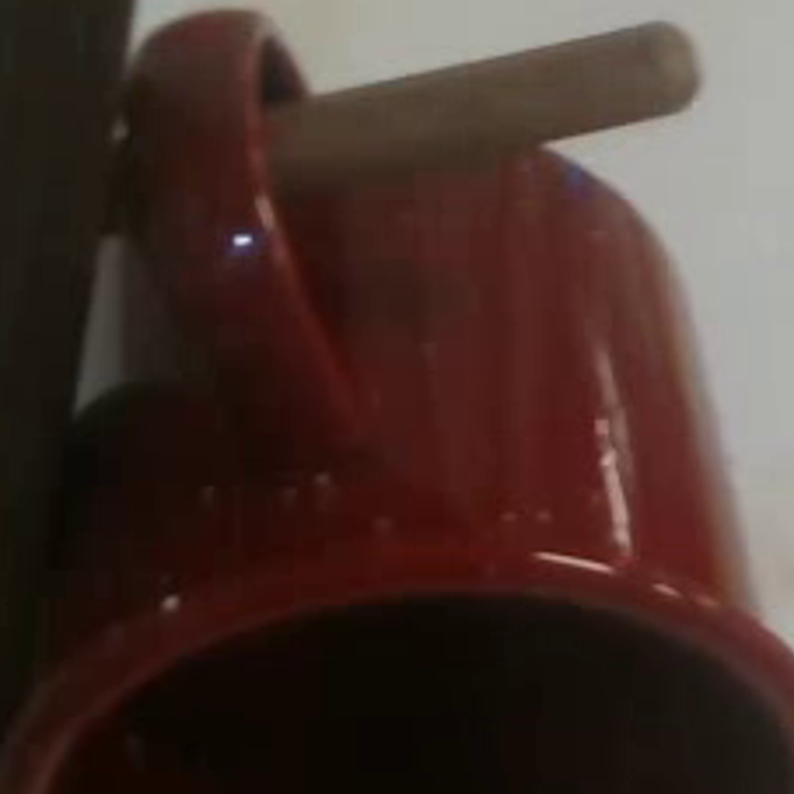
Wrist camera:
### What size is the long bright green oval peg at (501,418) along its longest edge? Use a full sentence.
I don't see the long bright green oval peg anywhere in the frame.

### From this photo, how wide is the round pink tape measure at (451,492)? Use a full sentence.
I can't spot any round pink tape measure.

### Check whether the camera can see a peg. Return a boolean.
true

